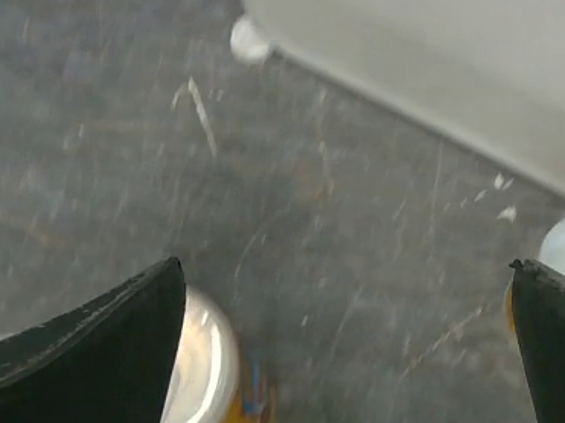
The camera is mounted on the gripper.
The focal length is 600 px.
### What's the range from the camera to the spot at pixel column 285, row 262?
394 millimeters

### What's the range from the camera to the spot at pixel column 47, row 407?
89 millimeters

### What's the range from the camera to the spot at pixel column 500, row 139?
376 millimeters

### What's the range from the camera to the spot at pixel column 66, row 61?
482 millimeters

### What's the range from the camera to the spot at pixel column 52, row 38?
493 millimeters

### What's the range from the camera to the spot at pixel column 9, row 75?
482 millimeters

